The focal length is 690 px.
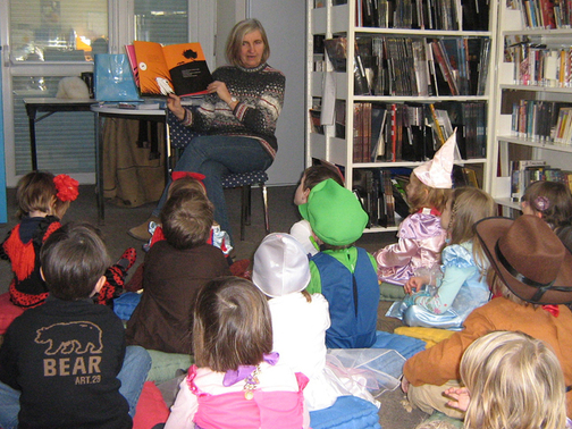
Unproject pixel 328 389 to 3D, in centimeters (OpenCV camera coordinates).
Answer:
(13, 53, 210)

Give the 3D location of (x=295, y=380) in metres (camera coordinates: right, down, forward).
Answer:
(0.02, 0.39, 1.60)

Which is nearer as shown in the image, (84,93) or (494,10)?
(494,10)

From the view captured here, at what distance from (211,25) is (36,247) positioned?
3.94 m

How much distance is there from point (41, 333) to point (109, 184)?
378cm

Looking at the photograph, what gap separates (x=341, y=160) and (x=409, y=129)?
48 cm

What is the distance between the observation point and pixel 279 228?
14.8ft

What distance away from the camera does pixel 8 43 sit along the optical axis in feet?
18.9

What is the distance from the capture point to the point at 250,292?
61.7 inches

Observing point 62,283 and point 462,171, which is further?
point 462,171

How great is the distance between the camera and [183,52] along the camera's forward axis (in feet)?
13.3

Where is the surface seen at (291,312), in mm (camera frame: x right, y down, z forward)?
(15, 283, 1987)

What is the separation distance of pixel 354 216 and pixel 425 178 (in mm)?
1038

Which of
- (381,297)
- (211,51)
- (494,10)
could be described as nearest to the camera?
(381,297)

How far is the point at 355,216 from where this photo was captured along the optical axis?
2.38m

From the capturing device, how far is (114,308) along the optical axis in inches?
112

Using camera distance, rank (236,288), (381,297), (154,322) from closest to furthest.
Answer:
(236,288) < (154,322) < (381,297)

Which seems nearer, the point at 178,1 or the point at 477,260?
the point at 477,260

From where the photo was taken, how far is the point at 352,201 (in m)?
2.42

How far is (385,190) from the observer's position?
4.18 meters

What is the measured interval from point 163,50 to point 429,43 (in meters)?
1.59

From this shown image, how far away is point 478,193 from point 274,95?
1.66 meters

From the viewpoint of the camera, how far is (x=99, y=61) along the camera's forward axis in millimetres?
4512
